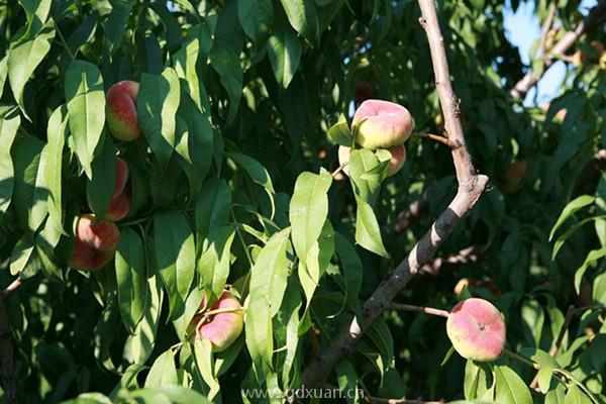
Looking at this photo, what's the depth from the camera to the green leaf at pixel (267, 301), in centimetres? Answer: I'd say 121.2 centimetres.
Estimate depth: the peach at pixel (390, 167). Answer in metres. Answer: Roughly 1.330 metres.
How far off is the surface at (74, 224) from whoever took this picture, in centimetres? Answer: It's 133.1 centimetres away.
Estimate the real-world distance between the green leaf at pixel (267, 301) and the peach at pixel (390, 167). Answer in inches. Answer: Approximately 8.1 inches.
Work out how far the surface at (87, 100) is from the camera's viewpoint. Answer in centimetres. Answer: Somewhere near 123.3 centimetres.
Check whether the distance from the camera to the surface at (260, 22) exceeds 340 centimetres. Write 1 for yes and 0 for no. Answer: 0
